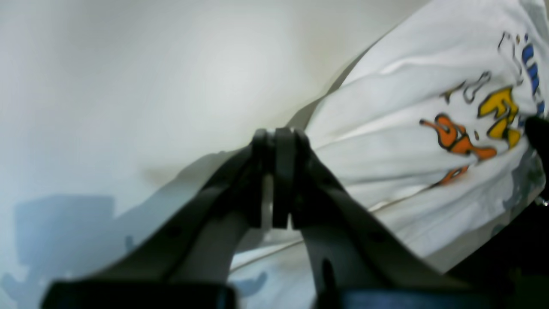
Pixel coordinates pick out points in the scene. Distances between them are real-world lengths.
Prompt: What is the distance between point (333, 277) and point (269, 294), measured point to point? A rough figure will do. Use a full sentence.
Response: The Euclidean distance from point (333, 277) to point (269, 294) measures 0.13m.

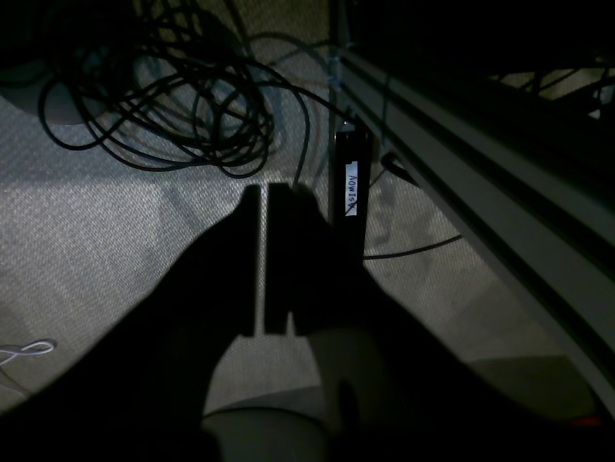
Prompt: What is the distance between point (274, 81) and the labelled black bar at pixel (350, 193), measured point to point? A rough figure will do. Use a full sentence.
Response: The Euclidean distance from point (274, 81) to the labelled black bar at pixel (350, 193) measures 0.21m.

